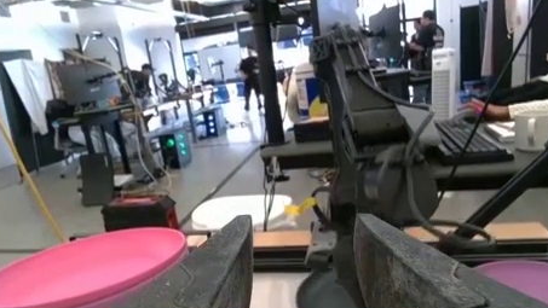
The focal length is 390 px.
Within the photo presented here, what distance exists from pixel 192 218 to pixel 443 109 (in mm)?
2419

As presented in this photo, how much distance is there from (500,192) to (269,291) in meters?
0.40

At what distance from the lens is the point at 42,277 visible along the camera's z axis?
15.57 inches

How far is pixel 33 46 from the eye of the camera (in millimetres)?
5296

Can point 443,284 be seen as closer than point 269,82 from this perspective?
Yes

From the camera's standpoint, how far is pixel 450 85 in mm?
3163

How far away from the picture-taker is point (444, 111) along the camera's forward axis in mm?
3226

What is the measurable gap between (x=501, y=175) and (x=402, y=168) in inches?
24.79

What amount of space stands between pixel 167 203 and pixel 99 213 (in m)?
1.38

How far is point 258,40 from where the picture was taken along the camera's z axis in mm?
1053

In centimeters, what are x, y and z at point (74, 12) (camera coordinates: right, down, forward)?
(-272.9, -193.0, 535.3)

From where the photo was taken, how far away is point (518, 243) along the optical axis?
668 millimetres

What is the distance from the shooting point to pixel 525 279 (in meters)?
0.56

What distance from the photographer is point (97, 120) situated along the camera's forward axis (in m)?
4.03

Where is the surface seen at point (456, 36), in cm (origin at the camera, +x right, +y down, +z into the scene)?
(244.2, -156.7, 531.9)

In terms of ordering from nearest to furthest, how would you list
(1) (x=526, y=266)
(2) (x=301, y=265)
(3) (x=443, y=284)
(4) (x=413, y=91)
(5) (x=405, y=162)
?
(3) (x=443, y=284)
(5) (x=405, y=162)
(1) (x=526, y=266)
(2) (x=301, y=265)
(4) (x=413, y=91)

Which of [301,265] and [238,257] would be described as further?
[301,265]

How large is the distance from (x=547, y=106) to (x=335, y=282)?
0.80m

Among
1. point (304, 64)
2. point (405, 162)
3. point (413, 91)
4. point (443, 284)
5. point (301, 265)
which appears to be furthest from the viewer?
point (413, 91)

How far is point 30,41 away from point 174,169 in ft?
9.13

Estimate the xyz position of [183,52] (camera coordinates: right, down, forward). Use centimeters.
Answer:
(-124.2, -138.3, 538.5)

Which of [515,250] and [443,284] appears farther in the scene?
[515,250]

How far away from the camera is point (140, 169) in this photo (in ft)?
14.35
